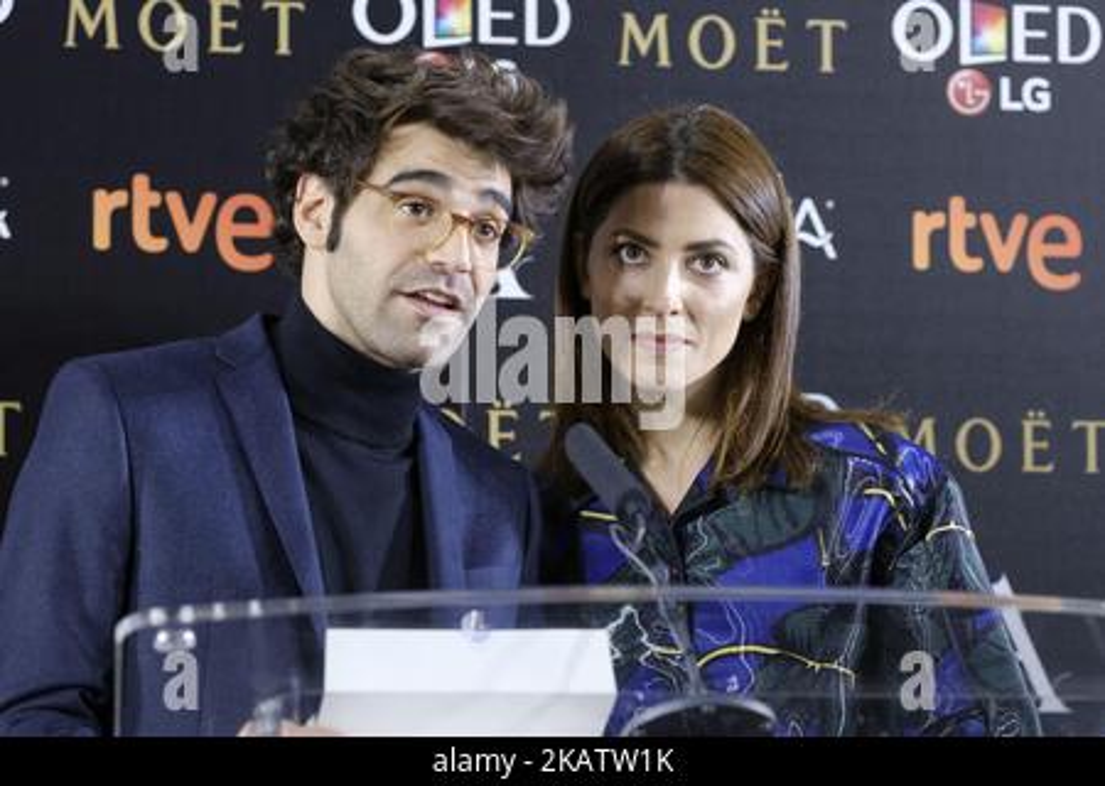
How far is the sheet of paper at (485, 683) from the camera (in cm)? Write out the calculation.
Edges: (323, 681), (615, 681)
Physical size across the view ~ 17.0 cm
Size in the image = 615 - 323 = 292 px
Focal length ~ 3950 px
Distance = focal length * physical size / size in the image = 3950 * 17.0 / 292 = 230.0 cm
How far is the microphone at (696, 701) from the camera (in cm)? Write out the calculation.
Edges: (568, 430), (750, 736)
Physical size across the view ~ 20.8 cm
Size in the image = sqrt((750 - 568)**2 + (736 - 430)**2) = 356 px
Distance = focal length * physical size / size in the image = 3950 * 20.8 / 356 = 230.8 cm
